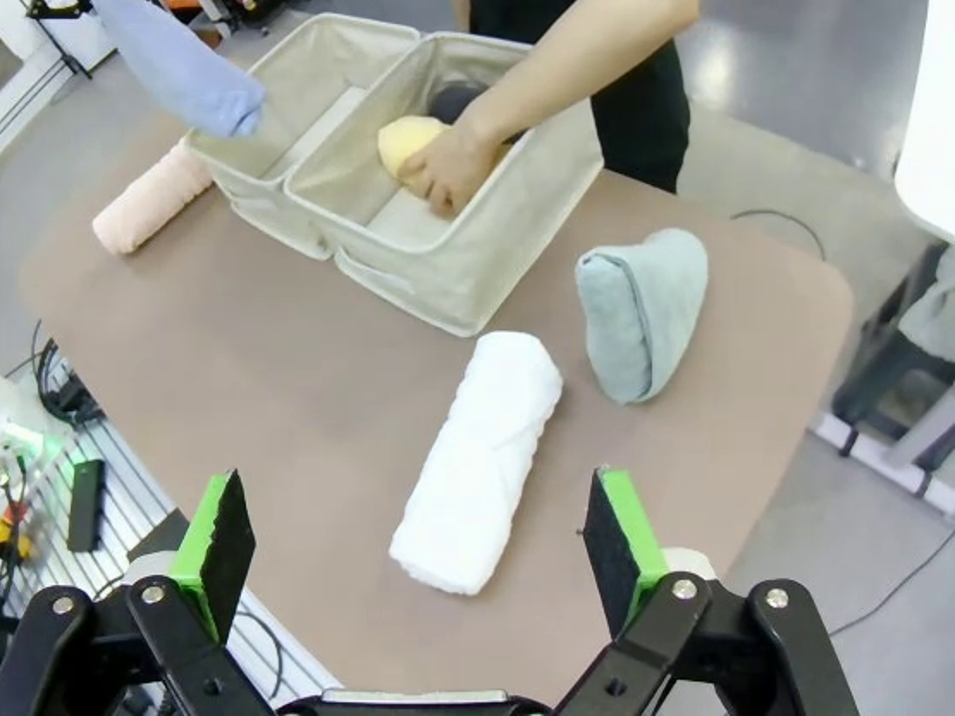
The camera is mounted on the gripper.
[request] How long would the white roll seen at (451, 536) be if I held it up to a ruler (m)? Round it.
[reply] Roughly 0.22m at its longest.
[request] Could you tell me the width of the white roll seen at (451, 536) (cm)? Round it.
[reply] Maybe 8cm.
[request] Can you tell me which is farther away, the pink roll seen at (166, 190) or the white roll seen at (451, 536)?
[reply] The pink roll.
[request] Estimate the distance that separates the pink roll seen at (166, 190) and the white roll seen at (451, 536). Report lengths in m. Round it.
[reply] I'd say 0.67m.
